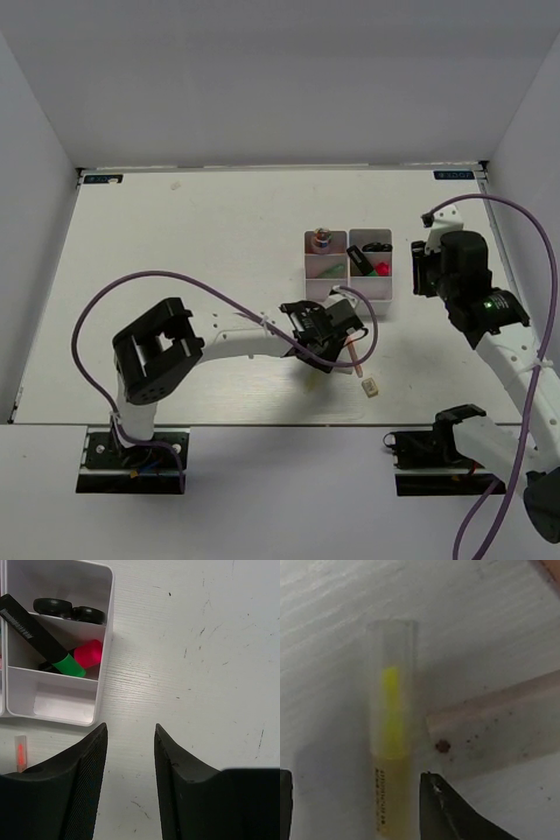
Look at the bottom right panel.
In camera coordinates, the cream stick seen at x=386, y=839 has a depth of 15.9 cm.
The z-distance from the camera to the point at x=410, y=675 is 14.9 cm.
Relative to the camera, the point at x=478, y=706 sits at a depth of 15.0 cm.
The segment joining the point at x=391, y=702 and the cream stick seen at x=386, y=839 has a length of 4.5 cm.
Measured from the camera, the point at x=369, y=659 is 14.7 cm away.
